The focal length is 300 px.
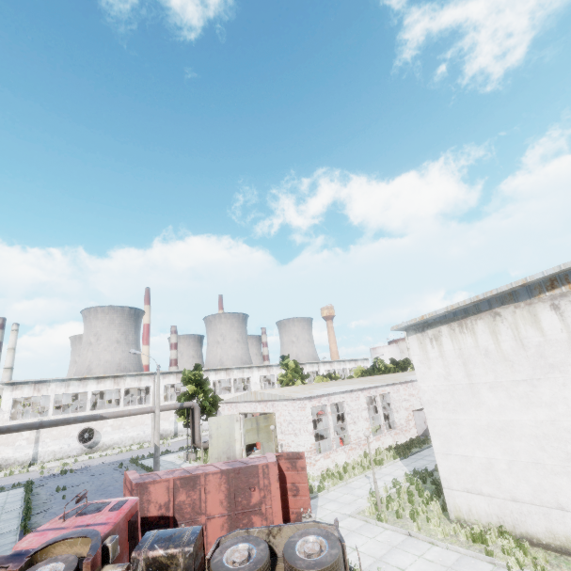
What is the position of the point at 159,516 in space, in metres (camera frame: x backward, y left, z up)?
(-11.19, 4.72, -8.69)

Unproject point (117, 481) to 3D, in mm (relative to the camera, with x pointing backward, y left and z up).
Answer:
(-24678, 13912, -16222)

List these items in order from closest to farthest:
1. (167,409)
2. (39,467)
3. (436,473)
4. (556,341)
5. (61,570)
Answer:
(61,570), (556,341), (436,473), (167,409), (39,467)

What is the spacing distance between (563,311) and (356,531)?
1152cm

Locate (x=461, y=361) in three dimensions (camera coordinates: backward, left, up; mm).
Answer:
(-12535, -7279, -3200)

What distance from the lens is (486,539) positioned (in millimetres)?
10679

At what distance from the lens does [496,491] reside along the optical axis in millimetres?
11149

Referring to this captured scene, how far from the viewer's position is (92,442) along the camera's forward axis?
39893mm

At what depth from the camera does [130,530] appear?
9.46 meters

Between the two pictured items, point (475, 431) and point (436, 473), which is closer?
point (475, 431)

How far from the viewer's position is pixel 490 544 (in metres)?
10.6

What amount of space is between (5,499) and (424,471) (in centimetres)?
3095

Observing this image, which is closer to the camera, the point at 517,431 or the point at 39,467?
the point at 517,431

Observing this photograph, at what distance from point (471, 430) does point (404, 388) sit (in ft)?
60.2

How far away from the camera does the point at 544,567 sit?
872 centimetres

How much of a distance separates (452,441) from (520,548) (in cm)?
345

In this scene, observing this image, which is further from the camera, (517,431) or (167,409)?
(167,409)

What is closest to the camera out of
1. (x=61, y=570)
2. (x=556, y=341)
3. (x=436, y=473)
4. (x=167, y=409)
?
(x=61, y=570)

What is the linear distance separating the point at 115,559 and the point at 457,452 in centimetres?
1231

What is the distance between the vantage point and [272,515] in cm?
1170

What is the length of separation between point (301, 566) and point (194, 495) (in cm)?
717

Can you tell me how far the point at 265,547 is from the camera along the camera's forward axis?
6662 mm

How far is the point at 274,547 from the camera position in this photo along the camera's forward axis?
7256mm
